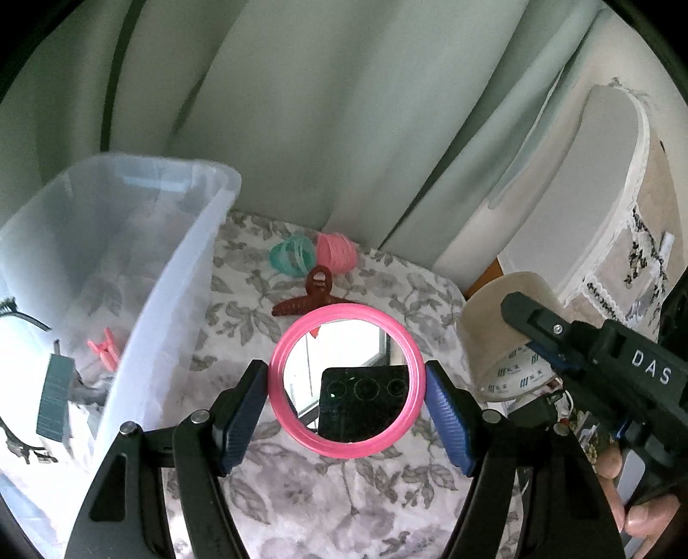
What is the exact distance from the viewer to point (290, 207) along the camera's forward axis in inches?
15.99

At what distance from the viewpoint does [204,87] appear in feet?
0.770

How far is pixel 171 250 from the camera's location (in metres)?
0.265

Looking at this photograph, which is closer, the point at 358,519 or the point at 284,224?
the point at 358,519

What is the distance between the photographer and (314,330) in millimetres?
116

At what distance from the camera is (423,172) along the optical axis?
1.106 feet

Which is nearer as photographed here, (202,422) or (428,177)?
(202,422)

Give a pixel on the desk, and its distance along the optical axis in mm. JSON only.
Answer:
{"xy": [327, 495], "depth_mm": 196}

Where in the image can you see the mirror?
[348,378]

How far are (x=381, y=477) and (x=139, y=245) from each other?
381 mm

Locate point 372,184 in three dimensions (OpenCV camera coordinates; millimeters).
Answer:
(44, -163, 361)

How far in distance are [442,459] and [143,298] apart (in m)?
0.410

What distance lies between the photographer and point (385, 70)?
235 mm

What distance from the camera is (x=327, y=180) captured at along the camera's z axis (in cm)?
36.9

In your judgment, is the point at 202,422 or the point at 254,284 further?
the point at 254,284

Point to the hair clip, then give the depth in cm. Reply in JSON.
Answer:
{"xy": [309, 297], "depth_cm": 31.8}

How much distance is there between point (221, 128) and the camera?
286 mm

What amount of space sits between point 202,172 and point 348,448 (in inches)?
9.43

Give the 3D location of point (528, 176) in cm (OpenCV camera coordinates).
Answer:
(32.1, -20.5, 33.8)

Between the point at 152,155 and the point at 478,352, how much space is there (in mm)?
467
